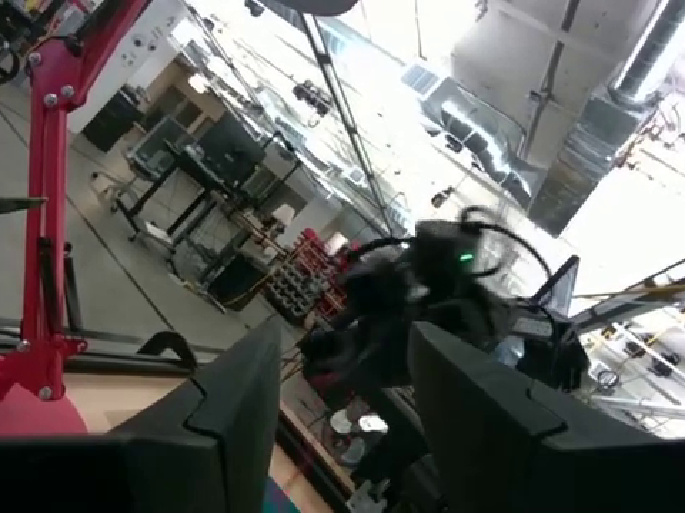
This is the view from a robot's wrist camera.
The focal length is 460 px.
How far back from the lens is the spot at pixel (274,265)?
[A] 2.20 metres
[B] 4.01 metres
[B]
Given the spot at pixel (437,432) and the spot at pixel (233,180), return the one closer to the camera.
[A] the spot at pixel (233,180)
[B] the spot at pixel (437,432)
[B]
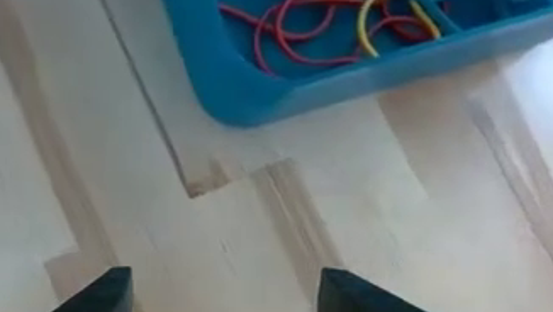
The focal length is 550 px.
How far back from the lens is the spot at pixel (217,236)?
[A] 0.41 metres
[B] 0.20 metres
[B]
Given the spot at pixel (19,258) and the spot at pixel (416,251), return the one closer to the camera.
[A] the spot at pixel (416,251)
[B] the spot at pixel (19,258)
[B]
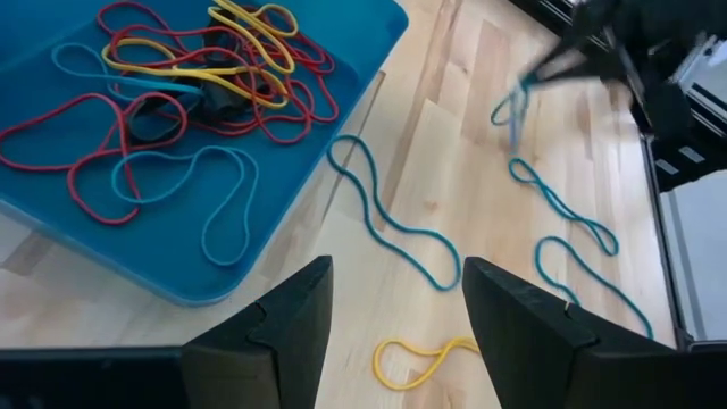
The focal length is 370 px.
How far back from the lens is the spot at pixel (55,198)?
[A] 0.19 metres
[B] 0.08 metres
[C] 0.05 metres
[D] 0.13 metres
[A]
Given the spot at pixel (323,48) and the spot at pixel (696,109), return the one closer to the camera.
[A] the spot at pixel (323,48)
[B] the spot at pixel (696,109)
[A]
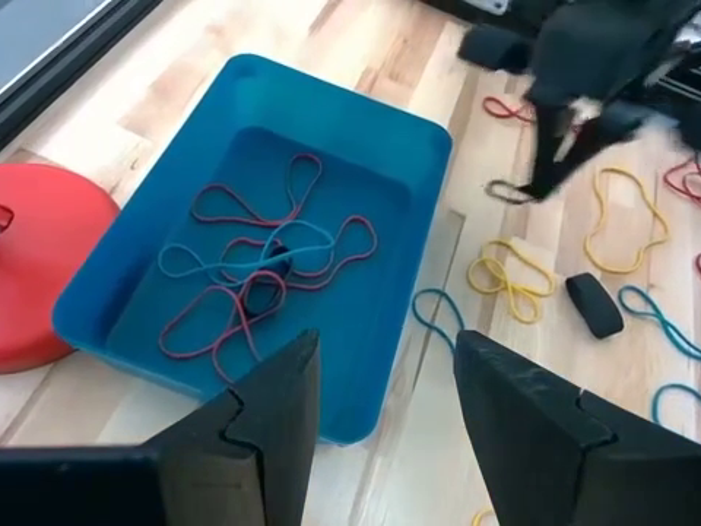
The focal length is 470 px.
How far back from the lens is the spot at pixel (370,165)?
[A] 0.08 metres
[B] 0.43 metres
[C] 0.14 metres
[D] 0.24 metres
[B]
